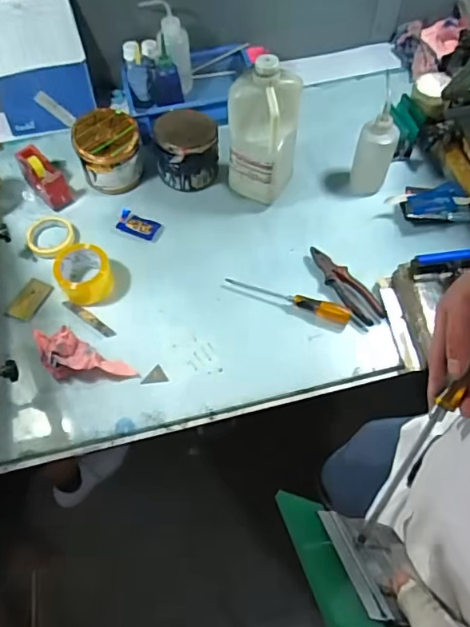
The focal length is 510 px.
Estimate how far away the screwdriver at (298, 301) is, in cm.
96.0
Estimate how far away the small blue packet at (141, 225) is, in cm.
106.6
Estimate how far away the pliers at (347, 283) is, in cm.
98.6
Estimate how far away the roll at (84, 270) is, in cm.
97.7
